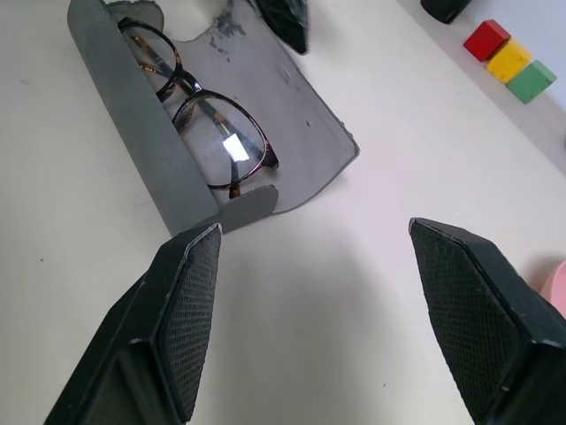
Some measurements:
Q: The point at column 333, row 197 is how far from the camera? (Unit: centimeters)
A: ~22.1 cm.
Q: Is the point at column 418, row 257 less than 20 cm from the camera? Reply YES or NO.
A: YES.
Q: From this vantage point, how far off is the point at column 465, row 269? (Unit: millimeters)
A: ~72 mm.
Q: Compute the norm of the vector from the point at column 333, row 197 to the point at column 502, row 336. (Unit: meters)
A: ~0.163 m.
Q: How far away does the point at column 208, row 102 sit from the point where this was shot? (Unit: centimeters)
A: ~21.5 cm.
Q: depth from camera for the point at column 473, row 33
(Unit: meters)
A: ~0.483 m.
